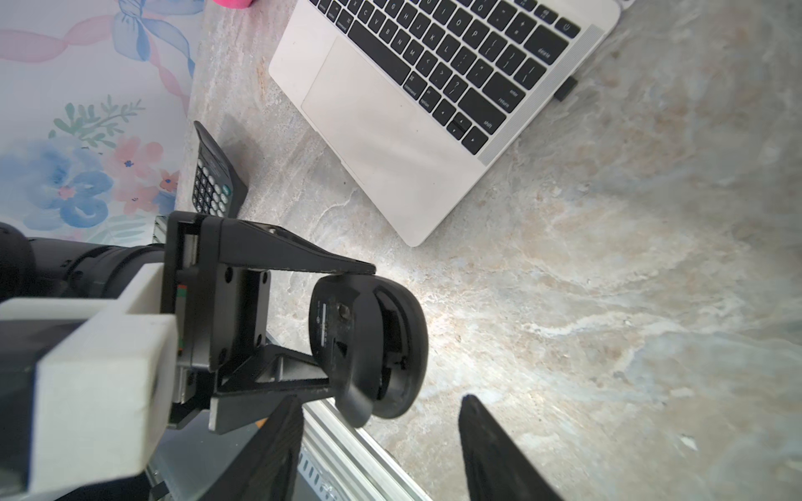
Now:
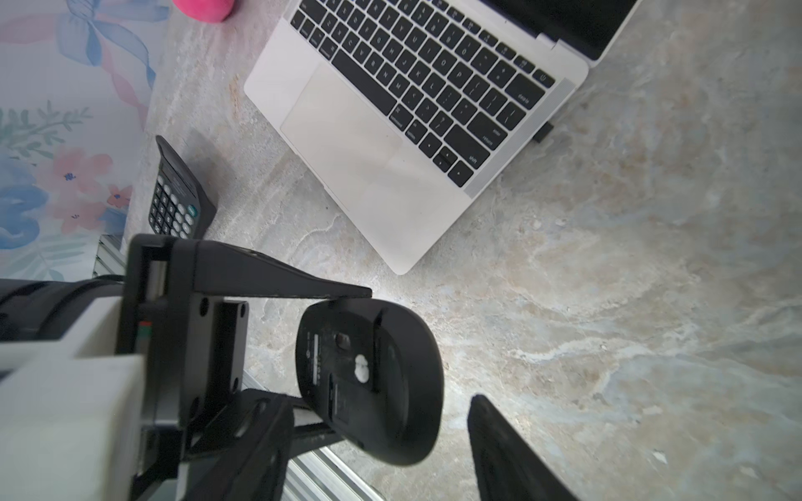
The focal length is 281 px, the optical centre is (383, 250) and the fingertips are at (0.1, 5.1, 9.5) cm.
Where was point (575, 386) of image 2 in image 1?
[594, 363]
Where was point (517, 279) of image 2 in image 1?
[534, 249]
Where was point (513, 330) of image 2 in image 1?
[527, 304]
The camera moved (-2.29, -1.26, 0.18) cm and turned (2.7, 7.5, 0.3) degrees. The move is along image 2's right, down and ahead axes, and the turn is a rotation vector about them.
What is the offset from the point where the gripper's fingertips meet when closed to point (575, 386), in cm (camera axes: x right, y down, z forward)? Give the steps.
Same point in image 1: (594, 363)
Lens distortion: small
Corrected for the turn = (594, 363) rotated by (-2.7, -7.5, -0.3) degrees = (545, 368)
Shift in x = 545 - 575 = -30 px
Pixels from centre = 545 - 383 = 162 px
Depth = (focal length × move right - pixels from centre × move ahead) / shift = (281 × (-2.29) - 162 × 0.18) / (-30) = (-643.49 - 29.16) / (-30) = -672.65 / (-30) = 22.4 cm
Right of the camera ≈ 15.4 cm
Down from the camera ≈ 10.1 cm
Offset = (right, down, depth) - fingertips = (15.4, 10.1, 22.4) - (0.1, 5.1, 9.5) = (15.3, 5.0, 12.9) cm
Would closing now pinch that exact spot? no
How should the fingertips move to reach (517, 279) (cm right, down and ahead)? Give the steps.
Same point in image 1: (534, 249)
Lens distortion: small
Corrected for the turn = (534, 249) rotated by (-2.7, -7.5, -0.3) degrees = (490, 261)
Shift in x = 490 - 517 = -27 px
Pixels from centre = 490 - 383 = 107 px
Depth = (focal length × move right - pixels from centre × move ahead) / shift = (281 × (-2.29) - 107 × 0.18) / (-27) = (-643.49 - 19.26) / (-27) = -662.75 / (-27) = 24.5 cm
Right of the camera ≈ 11.7 cm
Down from the camera ≈ 2.3 cm
Offset = (right, down, depth) - fingertips = (11.7, 2.3, 24.5) - (0.1, 5.1, 9.5) = (11.6, -2.8, 15.0) cm
Would closing now pinch that exact spot? no
